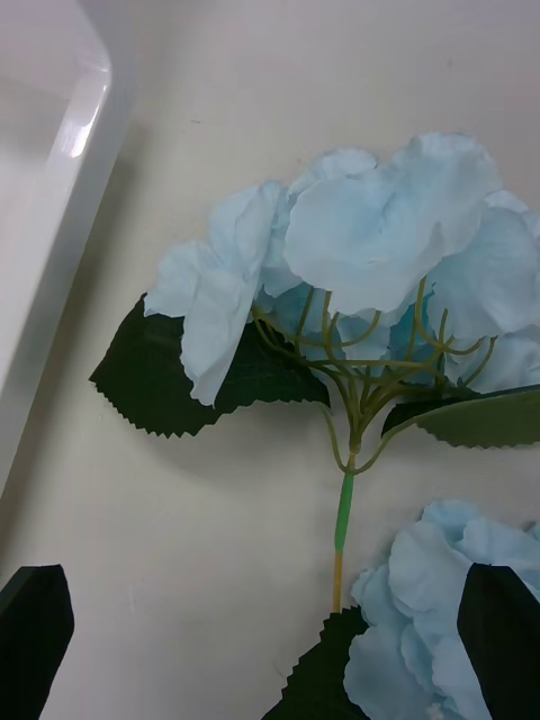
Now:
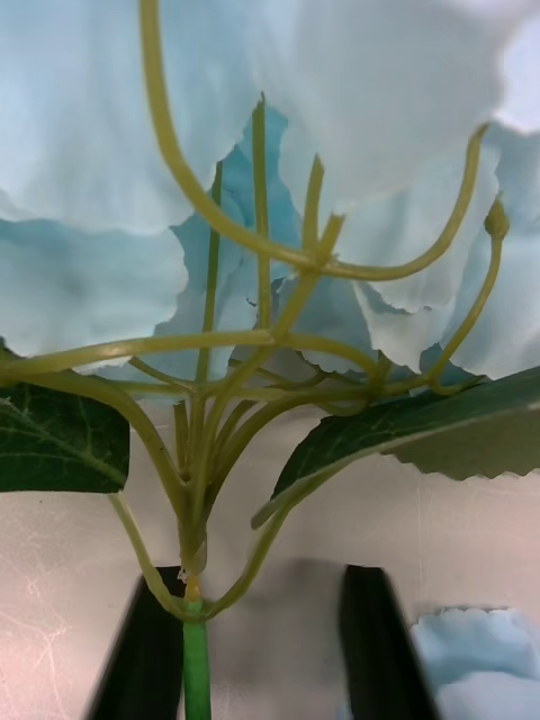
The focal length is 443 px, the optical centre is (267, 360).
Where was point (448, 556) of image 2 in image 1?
[443, 484]
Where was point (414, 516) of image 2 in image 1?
[429, 461]
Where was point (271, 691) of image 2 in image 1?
[346, 539]
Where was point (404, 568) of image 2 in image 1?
[420, 487]
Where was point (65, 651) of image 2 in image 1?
[247, 502]
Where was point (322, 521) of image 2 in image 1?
[384, 456]
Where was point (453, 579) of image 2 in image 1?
[443, 496]
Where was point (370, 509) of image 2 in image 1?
[409, 454]
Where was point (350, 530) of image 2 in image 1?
[397, 463]
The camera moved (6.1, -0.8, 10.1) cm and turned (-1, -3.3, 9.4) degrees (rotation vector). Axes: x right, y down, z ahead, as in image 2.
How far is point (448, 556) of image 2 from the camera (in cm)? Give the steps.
In image 1: (443, 484)
Lens distortion: small
Corrected for the turn = (443, 484) rotated by (1, 3.3, -9.4) degrees = (490, 446)
Parallax in y = 446 - 556 = -110 px
Pixels from centre = 446 - 360 = 86 px
Depth = (focal length × move down - pixels from centre × move ahead) / parallax = (443 × (-0.8) - 86 × 10.1) / (-110) = (-354.4 - 868.6) / (-110) = -1223 / (-110) = 11.1 cm
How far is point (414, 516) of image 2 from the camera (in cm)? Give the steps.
In image 1: (429, 461)
Lens distortion: small
Corrected for the turn = (429, 461) rotated by (1, 3.3, -9.4) degrees = (472, 425)
Parallax in y = 425 - 516 = -91 px
Pixels from centre = 425 - 360 = 65 px
Depth = (focal length × move down - pixels from centre × move ahead) / parallax = (443 × (-0.8) - 65 × 10.1) / (-91) = (-354.4 - 656.5) / (-91) = -1010.9 / (-91) = 11.1 cm
